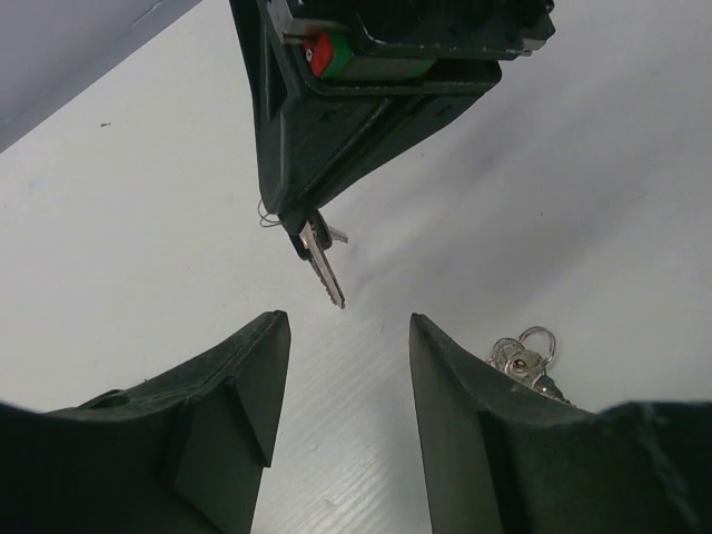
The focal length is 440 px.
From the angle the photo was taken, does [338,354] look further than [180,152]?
No

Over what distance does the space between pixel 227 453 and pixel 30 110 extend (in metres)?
0.521

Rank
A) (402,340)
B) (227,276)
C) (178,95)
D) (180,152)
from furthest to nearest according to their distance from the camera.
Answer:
(178,95)
(180,152)
(227,276)
(402,340)

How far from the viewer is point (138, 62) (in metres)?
0.420

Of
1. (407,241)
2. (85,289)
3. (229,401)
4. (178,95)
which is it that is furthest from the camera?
(178,95)

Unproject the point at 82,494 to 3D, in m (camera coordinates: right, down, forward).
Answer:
(-0.031, 0.025, 0.048)

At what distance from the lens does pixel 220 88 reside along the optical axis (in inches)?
14.47

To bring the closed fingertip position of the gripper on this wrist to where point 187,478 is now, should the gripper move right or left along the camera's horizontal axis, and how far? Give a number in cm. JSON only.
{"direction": "left", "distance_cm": 2.2}

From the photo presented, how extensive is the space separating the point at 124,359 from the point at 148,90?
10.03 inches

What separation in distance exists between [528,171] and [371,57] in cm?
19.5

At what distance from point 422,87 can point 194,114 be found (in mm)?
315

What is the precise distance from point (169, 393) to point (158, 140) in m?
0.342

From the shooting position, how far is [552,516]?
44mm

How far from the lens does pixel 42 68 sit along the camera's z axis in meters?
0.436

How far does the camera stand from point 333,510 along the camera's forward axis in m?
0.211

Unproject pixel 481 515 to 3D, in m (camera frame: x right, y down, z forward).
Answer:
(0.019, 0.038, 0.067)

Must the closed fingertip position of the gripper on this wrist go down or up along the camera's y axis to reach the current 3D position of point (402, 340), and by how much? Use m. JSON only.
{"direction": "down", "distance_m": 0.021}

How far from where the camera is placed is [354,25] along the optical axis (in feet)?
0.266

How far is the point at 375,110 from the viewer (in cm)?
10.8

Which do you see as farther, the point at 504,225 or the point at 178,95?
the point at 178,95

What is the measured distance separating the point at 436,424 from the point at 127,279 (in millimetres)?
287

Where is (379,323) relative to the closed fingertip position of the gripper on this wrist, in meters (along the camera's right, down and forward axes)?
(0.015, 0.013, 0.093)

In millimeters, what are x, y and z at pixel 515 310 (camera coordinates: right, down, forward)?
(80, 20, 224)

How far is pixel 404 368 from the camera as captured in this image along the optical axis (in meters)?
0.229

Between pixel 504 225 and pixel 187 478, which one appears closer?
pixel 187 478

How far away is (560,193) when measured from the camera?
0.243 m

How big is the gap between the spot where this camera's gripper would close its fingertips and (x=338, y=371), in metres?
0.097
